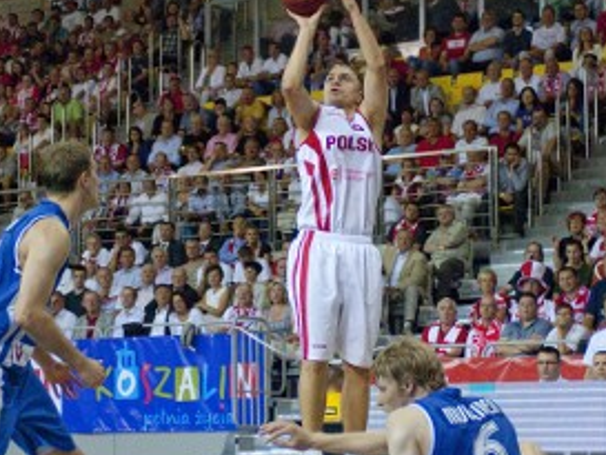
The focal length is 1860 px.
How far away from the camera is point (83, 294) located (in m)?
19.8

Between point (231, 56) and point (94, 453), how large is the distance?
34.6 ft

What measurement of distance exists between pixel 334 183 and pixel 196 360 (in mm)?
8978

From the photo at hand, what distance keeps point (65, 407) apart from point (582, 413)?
6472mm

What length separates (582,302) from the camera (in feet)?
54.0

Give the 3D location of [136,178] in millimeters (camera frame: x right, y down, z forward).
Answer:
(-1983, -581, 22108)

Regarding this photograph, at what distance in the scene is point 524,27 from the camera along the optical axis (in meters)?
22.8

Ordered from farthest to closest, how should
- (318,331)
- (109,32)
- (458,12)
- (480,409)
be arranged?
1. (109,32)
2. (458,12)
3. (318,331)
4. (480,409)

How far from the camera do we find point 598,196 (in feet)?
58.2

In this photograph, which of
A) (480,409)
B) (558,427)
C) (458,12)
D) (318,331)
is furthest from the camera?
(458,12)

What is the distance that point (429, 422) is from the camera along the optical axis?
624 cm

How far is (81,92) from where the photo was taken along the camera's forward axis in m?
26.5

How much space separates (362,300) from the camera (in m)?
7.95

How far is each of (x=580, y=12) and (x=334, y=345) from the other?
49.2 ft

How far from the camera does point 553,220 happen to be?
64.2 feet

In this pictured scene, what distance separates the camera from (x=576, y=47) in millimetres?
21509

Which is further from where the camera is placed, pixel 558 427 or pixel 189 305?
pixel 189 305

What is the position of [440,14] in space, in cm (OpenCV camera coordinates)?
(179, -278, 2426)

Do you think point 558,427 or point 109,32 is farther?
point 109,32

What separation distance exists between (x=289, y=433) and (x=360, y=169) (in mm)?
2219

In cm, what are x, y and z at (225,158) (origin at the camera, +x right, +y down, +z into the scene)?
(-92, -81, 2189)

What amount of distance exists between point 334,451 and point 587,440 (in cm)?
650

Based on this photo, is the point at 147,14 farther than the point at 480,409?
Yes
